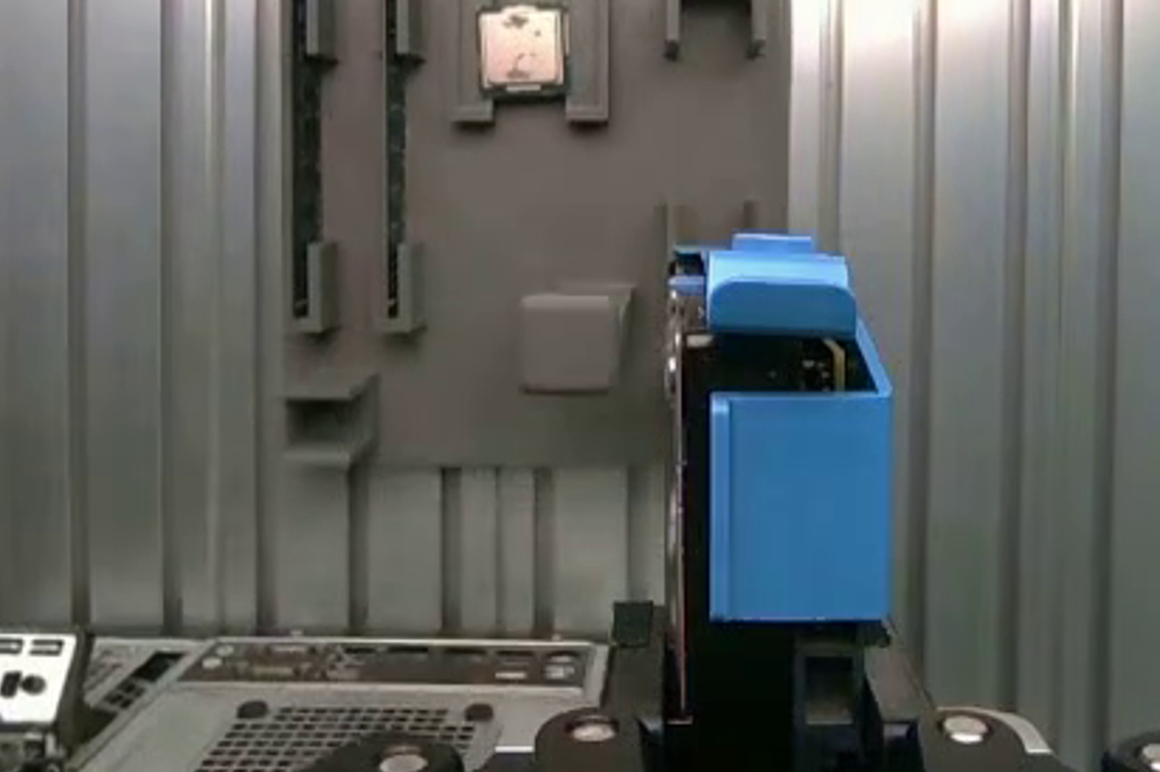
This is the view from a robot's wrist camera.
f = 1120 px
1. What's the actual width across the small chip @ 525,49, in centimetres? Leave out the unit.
3.4
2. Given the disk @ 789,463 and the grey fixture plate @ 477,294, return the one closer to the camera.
disk
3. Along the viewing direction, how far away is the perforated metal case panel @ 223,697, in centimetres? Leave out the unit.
41.1
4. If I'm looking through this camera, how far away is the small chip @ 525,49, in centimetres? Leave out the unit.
45.0
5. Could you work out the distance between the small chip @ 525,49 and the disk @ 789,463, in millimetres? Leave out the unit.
352
